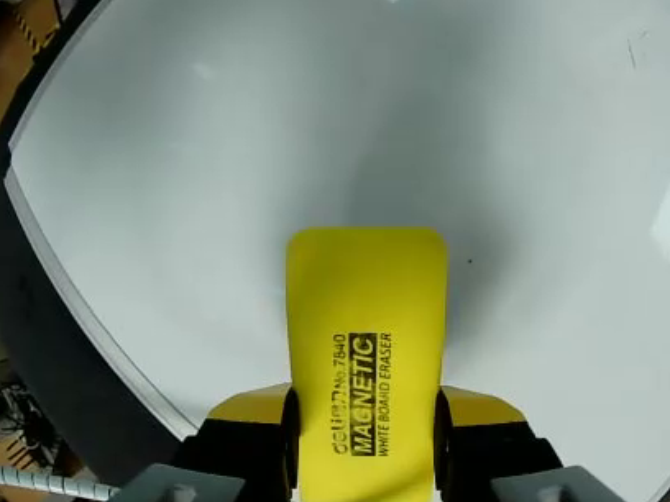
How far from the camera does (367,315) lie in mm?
95

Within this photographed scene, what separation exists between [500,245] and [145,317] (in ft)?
0.594

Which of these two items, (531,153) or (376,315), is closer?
(376,315)

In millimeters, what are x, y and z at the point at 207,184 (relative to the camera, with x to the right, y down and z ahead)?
(-62, -31, 157)

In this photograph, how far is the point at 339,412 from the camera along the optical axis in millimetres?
96

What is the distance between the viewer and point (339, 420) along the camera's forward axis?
9.6cm

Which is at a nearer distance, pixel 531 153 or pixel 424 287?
pixel 424 287

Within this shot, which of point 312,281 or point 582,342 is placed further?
point 582,342

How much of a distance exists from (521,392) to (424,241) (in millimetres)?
109

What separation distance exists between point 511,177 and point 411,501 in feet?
0.457

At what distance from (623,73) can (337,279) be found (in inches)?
7.87

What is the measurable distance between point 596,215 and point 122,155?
0.254 metres

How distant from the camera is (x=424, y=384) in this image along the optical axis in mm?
92

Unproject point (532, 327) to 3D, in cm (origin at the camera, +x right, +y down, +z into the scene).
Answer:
(9.2, 3.7, 14.1)

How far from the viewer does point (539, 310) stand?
0.460 ft

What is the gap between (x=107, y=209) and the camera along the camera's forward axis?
0.543 feet

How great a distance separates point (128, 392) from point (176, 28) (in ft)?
0.708

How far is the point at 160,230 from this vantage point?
161 mm

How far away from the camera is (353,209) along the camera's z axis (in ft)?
0.489

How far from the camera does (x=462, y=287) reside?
145 millimetres

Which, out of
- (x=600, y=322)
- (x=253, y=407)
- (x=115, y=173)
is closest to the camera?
(x=253, y=407)

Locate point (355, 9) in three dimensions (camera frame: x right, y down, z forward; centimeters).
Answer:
(0.8, -12.4, 14.6)

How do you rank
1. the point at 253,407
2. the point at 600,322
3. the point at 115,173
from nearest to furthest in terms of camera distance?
1. the point at 253,407
2. the point at 600,322
3. the point at 115,173
